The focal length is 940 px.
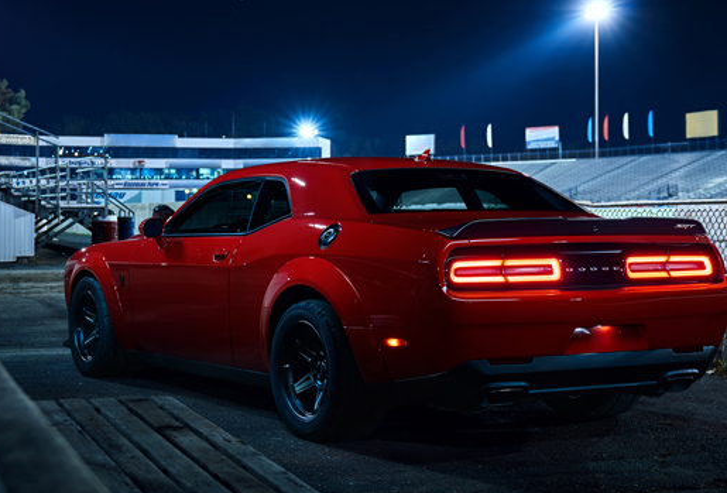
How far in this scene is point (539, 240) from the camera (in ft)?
14.2

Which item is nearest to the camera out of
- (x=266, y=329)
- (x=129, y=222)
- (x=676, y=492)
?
(x=676, y=492)

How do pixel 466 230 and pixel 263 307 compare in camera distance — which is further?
pixel 263 307

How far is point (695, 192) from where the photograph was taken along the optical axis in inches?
2143

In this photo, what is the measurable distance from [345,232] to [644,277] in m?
1.51

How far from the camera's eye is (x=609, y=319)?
14.4ft

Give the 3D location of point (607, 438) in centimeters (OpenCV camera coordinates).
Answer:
(137, 108, 523)

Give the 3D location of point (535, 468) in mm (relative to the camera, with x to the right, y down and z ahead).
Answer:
(845, 1087, 4568)

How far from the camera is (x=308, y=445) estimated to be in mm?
4977

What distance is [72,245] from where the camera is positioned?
35251mm

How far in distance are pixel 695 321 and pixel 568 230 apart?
0.85 meters

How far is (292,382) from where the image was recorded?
16.9 ft

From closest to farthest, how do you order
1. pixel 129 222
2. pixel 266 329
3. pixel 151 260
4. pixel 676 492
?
pixel 676 492 < pixel 266 329 < pixel 151 260 < pixel 129 222

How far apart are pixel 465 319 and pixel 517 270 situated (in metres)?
0.35

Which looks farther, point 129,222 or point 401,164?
point 129,222

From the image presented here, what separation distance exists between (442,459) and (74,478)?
8.74 ft

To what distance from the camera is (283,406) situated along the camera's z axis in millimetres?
5191

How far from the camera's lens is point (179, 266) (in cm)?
607

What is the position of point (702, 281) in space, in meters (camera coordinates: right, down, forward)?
(1.71, 0.18, 4.71)

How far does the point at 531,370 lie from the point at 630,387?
1.97 ft

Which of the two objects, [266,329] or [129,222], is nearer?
[266,329]

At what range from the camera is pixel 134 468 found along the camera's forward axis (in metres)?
4.17

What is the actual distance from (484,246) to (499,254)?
0.25 ft
